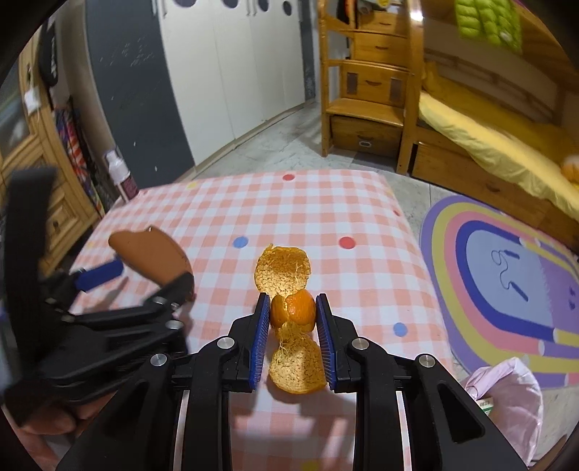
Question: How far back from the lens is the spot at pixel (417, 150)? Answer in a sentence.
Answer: The spot at pixel (417, 150) sits 90.0 cm from the camera.

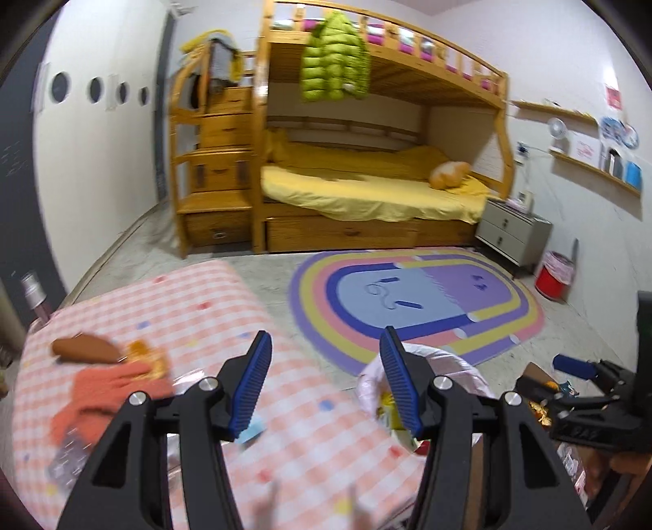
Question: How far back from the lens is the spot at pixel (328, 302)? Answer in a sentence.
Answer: The spot at pixel (328, 302) sits 105.2 cm from the camera.

